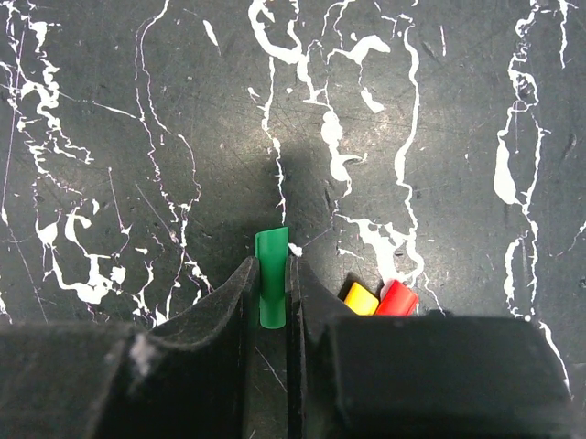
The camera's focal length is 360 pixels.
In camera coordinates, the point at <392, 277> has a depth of 6.1 inches.
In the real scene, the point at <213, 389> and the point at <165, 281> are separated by 4.3 inches, point to point.
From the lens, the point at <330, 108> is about 5.7 inches away.
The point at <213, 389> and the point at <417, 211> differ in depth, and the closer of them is the point at <213, 389>.
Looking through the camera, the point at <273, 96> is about 5.7 inches away.
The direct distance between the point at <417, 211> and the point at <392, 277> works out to 1.2 inches.
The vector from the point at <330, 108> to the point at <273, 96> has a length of 0.9 inches.
